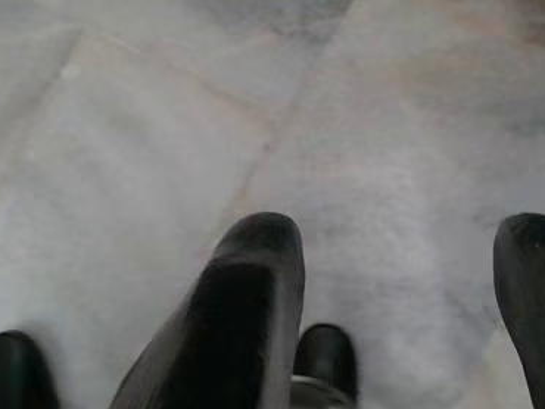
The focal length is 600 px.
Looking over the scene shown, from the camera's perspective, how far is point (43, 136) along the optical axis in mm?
726

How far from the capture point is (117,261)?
2.244ft

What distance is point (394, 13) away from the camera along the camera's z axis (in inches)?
27.14

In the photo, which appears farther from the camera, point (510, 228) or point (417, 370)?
point (417, 370)

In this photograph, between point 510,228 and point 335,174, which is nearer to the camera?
point 510,228

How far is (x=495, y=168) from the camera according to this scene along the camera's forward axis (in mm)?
643

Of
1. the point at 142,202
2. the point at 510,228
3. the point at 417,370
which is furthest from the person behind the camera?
the point at 142,202

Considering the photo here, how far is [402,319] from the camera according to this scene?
63.2 cm

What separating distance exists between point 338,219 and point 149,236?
0.701 ft

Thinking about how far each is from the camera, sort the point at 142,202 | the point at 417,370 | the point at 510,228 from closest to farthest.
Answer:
1. the point at 510,228
2. the point at 417,370
3. the point at 142,202

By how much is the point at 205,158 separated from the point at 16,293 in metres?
0.262

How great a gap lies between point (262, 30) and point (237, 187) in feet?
0.636

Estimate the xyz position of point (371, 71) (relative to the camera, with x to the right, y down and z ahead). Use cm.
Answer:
(11.6, -15.4, 68.2)

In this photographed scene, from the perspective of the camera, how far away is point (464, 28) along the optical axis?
674mm

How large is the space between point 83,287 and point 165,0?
0.357 metres

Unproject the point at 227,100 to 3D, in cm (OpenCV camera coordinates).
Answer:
(-5.1, -12.1, 70.2)

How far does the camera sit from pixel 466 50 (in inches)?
26.37

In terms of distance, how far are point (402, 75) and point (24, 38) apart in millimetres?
469

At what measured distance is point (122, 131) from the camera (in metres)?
0.713

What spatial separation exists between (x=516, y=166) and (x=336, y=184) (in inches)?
7.91

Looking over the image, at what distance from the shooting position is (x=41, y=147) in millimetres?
724

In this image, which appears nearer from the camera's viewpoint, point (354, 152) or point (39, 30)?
point (354, 152)

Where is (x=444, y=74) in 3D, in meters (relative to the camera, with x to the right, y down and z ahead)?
(0.198, -0.150, 0.669)
